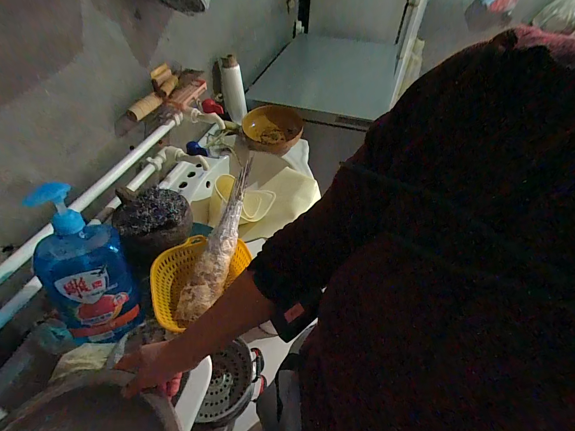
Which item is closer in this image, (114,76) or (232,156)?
(114,76)

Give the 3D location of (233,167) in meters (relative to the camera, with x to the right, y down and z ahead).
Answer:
(-0.179, -0.158, 0.969)

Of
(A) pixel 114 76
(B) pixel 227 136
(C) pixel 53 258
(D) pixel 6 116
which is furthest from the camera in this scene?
(B) pixel 227 136

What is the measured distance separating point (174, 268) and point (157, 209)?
0.128 metres

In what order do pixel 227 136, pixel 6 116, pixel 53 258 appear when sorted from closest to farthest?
pixel 53 258
pixel 6 116
pixel 227 136

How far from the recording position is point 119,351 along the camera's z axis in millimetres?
496

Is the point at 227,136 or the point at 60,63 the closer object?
the point at 60,63

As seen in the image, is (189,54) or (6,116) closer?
(6,116)

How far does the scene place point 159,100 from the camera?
69.7cm

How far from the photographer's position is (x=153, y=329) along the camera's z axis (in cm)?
53.1

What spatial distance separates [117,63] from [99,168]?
0.232 meters

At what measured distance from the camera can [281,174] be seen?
915 millimetres

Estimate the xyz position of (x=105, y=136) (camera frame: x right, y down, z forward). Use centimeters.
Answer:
(-39.5, -17.3, 63.7)

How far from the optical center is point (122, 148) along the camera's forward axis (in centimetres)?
67.2

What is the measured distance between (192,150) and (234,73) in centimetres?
41.8

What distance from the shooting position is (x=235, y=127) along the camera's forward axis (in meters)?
1.027

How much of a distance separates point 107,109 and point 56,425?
562 mm

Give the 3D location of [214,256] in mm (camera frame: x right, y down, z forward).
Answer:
(-144, 81, 578)

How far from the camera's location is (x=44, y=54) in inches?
19.77

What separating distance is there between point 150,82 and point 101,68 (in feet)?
0.385

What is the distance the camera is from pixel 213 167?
0.933 meters

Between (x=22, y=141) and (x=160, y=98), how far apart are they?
0.287 m

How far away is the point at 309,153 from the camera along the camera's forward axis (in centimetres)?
101.9
